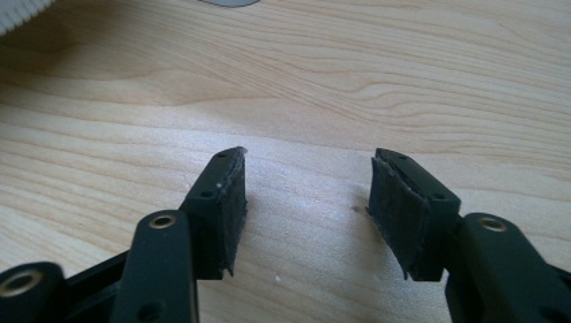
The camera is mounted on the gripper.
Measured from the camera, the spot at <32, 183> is 0.112 meters away.
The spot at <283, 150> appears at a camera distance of 0.120 meters.
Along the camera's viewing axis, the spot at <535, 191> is 0.112 meters out.
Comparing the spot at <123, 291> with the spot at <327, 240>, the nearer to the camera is the spot at <123, 291>.
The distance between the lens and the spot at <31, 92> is 0.135 meters.
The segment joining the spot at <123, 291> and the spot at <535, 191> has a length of 0.140 meters.
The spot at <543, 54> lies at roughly 0.150 meters from the camera.
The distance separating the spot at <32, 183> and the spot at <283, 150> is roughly 0.098 meters.
